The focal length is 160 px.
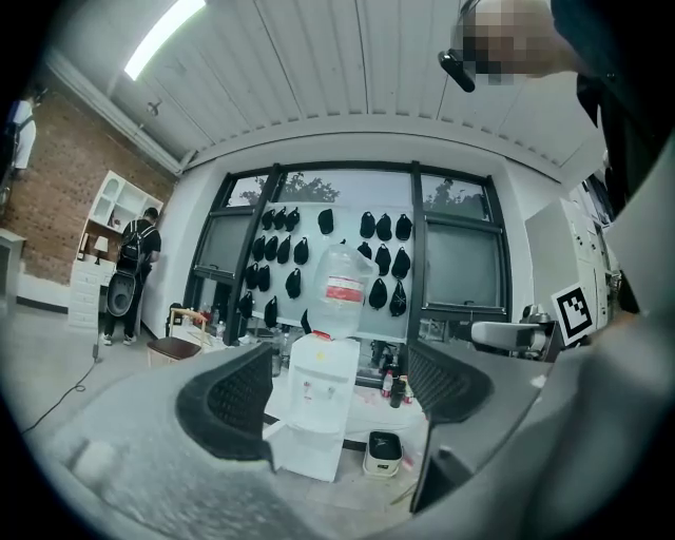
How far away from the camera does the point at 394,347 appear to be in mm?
1270

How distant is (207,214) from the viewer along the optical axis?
1791 mm

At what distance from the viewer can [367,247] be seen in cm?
135.0

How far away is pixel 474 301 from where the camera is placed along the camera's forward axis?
3.758 feet

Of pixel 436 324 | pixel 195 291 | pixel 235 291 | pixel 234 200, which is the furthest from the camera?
pixel 234 200

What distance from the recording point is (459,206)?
1.384m

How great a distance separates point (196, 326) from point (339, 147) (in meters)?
2.648

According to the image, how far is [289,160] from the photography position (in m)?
1.741

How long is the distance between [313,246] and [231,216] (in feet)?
4.052

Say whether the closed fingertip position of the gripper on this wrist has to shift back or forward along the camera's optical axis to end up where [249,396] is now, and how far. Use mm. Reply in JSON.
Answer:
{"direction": "back", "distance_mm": 51}

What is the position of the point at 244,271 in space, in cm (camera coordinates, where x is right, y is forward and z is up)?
(-100.5, 150.7, -2.5)

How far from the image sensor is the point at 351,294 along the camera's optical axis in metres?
0.736

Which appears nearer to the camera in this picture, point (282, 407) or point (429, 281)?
point (282, 407)

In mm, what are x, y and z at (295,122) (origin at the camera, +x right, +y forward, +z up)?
(-527, 1429, 1696)

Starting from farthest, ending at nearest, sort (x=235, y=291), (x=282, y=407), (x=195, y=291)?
(x=195, y=291), (x=235, y=291), (x=282, y=407)

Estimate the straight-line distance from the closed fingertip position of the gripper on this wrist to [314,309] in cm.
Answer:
65.3

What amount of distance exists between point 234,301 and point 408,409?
175.1 cm

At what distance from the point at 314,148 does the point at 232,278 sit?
1.692 m

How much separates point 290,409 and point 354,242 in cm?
130.9

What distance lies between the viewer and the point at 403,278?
1.309 meters

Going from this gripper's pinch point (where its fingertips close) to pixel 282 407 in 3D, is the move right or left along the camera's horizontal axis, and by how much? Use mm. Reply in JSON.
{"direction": "left", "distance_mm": 432}

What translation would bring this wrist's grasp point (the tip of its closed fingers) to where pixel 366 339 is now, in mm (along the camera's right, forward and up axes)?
(210, 1207, -555)

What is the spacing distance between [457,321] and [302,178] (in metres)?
2.200

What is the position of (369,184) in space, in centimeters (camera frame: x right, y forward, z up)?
(30.3, 158.7, 91.7)

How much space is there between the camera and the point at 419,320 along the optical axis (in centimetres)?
114.4

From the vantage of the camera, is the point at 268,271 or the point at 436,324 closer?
the point at 436,324

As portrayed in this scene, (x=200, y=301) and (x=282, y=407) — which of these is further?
(x=200, y=301)
